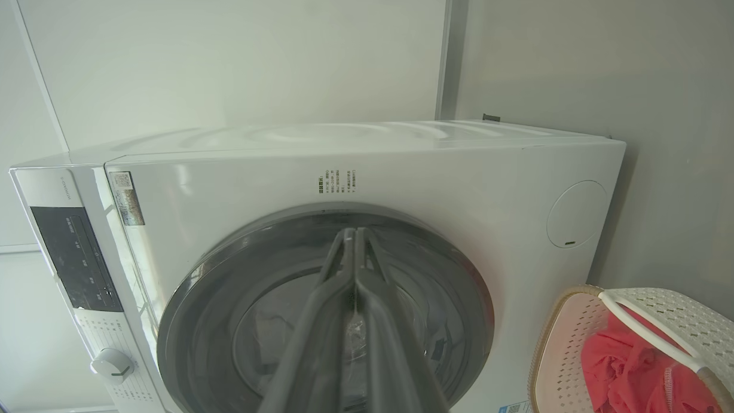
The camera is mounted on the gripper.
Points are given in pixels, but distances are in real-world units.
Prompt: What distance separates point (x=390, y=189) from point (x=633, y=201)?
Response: 37.8cm

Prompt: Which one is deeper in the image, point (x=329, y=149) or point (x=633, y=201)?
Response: point (x=633, y=201)

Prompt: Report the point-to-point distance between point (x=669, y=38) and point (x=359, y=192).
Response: 45.8cm

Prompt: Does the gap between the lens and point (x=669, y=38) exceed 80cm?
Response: no

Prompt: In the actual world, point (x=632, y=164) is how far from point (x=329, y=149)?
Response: 45.2cm

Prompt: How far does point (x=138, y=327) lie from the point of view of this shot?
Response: 43.3cm

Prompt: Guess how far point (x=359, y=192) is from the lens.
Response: 37.7cm

